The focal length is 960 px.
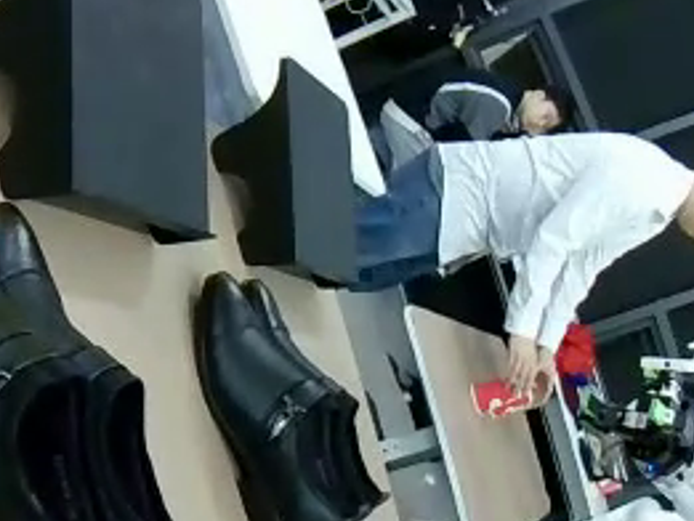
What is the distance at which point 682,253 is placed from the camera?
437.4cm

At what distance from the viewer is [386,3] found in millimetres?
4275

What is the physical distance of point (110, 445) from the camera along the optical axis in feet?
1.78

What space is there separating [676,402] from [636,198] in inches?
44.08

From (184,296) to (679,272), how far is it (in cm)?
387.4

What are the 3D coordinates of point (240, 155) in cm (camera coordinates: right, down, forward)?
(-12.0, -12.1, 110.4)

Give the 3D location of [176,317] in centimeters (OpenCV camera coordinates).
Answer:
(-15.5, 5.2, 87.3)

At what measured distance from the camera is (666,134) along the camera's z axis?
4.36 m

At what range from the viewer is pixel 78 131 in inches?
26.80

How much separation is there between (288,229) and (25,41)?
16.91 inches

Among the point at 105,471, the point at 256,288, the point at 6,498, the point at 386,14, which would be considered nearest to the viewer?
the point at 6,498

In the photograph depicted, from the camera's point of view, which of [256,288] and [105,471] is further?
[256,288]

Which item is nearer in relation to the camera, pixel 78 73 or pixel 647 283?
pixel 78 73

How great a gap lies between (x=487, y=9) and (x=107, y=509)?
448.7 centimetres

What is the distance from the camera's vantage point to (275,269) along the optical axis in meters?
1.14

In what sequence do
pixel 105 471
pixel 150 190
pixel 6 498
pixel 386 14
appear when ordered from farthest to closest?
1. pixel 386 14
2. pixel 150 190
3. pixel 105 471
4. pixel 6 498

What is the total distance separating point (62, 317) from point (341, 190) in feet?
2.16

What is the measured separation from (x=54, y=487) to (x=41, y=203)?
0.998 ft

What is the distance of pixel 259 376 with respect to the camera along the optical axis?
2.878 ft

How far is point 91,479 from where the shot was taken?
514 millimetres

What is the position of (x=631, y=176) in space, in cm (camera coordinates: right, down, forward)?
(68.3, -20.9, 225.1)

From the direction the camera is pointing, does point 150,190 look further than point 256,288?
No

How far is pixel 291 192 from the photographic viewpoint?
1068mm
